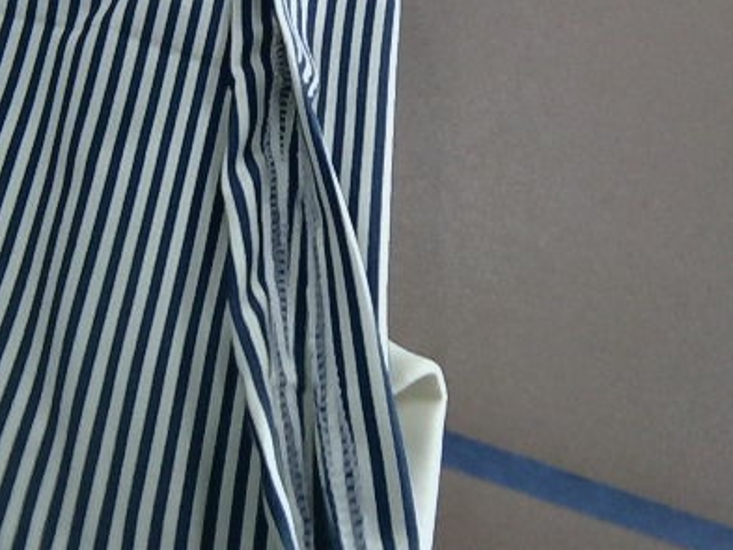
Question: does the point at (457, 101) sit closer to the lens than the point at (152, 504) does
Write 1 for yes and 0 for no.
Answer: 0

